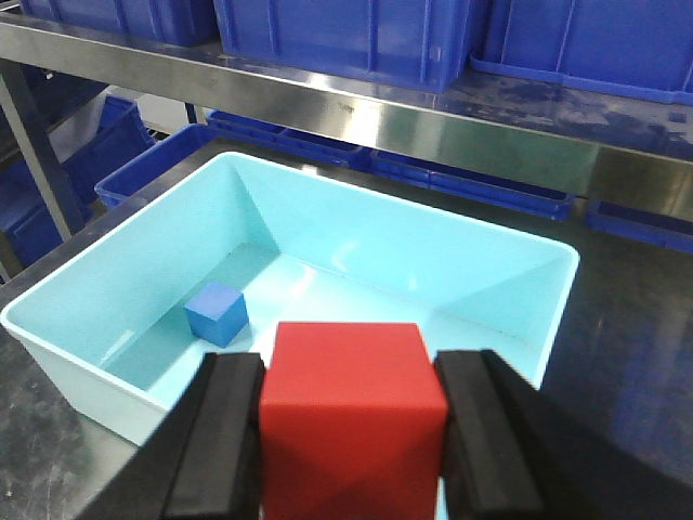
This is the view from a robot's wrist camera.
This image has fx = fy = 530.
Which of the teal tub at (65, 326) and the red cube at (349, 379) is the camera farther from? Answer in a sentence.
Depth comparison of the teal tub at (65, 326) and the red cube at (349, 379): the farther is the teal tub.
Which of the spot at pixel (483, 144) and the spot at pixel (387, 209) is the camera farther from? Answer in a sentence.
Depth comparison of the spot at pixel (483, 144) and the spot at pixel (387, 209): the farther is the spot at pixel (483, 144).
Which of the spot at pixel (364, 270) and the small blue cube at (218, 314) is the camera farther from? Answer in a sentence.
Depth comparison of the spot at pixel (364, 270) and the small blue cube at (218, 314): the farther is the spot at pixel (364, 270).
Which of the spot at pixel (133, 230) and the spot at pixel (260, 278) is the camera farther from? Answer in a sentence.
Depth comparison of the spot at pixel (133, 230) and the spot at pixel (260, 278): the farther is the spot at pixel (260, 278).
Not the pixel distance, the real one: how far is the spot at pixel (387, 209) from the small blue cube at (218, 314)? A rough figure will do. Answer in a sentence.
The direct distance between the spot at pixel (387, 209) and the small blue cube at (218, 314) works out to 0.16m.
How far does the camera sit from the spot at pixel (641, 165)? A rough figure will do. Answer in a sentence.
The spot at pixel (641, 165) lies at roughly 0.50m from the camera.
